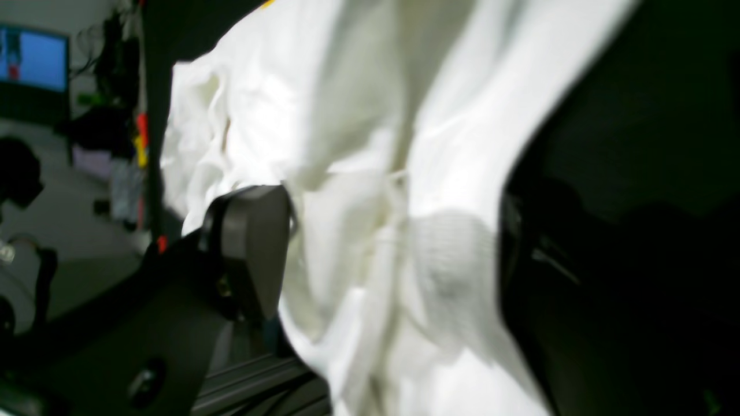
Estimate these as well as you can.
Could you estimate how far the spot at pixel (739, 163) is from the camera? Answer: roughly 0.08 metres
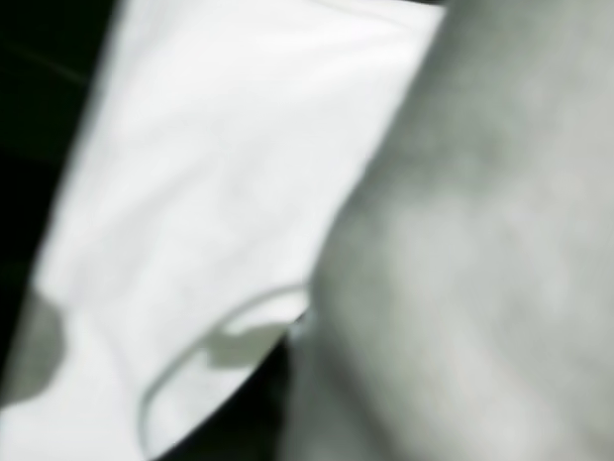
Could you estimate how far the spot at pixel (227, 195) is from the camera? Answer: roughly 0.20 metres
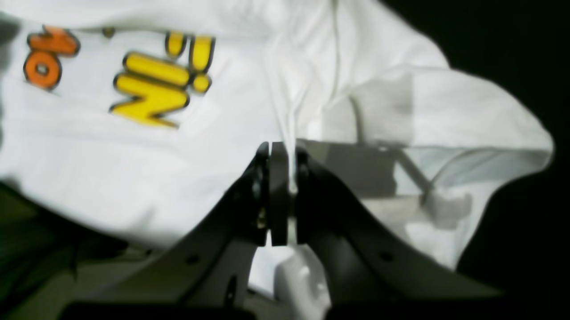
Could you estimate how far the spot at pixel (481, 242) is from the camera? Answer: roughly 0.21 metres
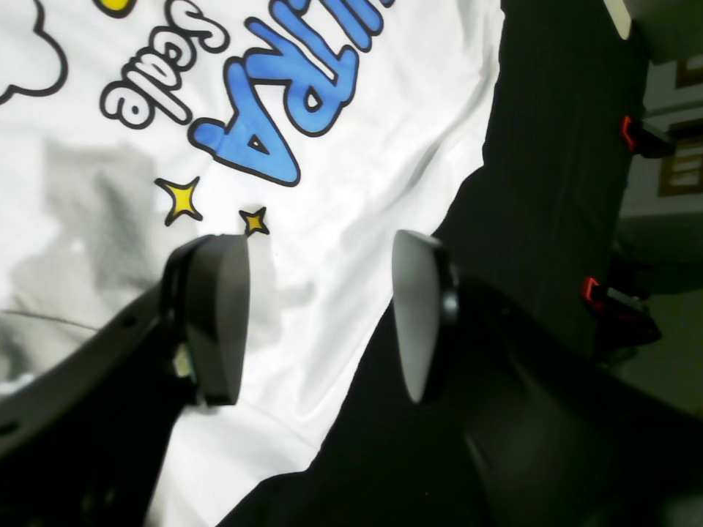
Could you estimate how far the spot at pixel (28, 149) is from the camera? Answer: roughly 0.16 metres
